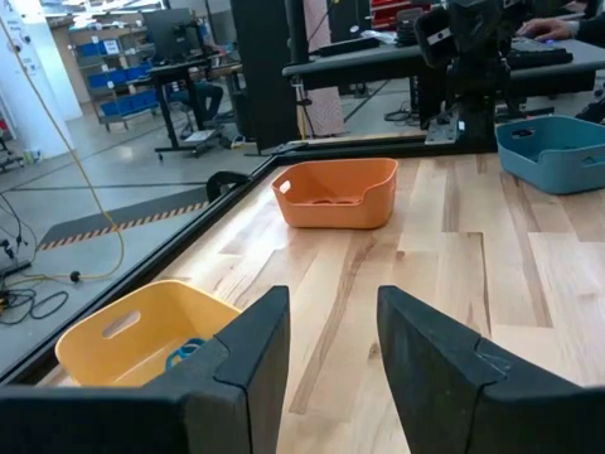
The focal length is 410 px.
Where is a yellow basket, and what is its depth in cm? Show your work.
Pixel: (115, 348)
Opposite edges: (126, 297), (164, 362)
Apparent size = √((164 - 126)² + (362 - 297)²) = 75 px
Actual size ≈ 6.4 cm
Depth = focal length · actual size / apparent size = 410 · 6.4 / 75 = 35.0 cm
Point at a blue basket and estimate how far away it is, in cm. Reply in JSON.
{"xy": [569, 153], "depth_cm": 45.9}
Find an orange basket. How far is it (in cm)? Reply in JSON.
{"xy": [334, 194], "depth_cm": 58.8}
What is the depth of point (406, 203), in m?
0.548
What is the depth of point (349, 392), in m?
0.284
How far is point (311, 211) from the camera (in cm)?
50.6
